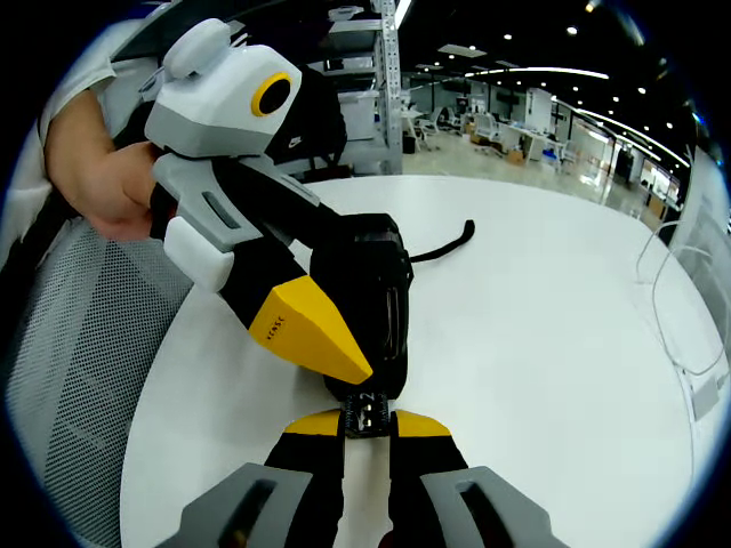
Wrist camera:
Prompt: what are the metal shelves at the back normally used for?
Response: storing things

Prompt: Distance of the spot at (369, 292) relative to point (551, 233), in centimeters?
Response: Approx. 31.2 cm

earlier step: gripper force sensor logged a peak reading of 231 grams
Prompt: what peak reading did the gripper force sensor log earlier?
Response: 231 grams

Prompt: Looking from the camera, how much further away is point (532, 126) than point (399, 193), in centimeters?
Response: Approx. 292.7 cm

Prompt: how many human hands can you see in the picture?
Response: there's one hand visible.

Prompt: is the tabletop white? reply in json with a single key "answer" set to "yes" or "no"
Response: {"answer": "yes"}

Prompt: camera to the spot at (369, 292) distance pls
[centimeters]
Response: Approx. 10.8 cm

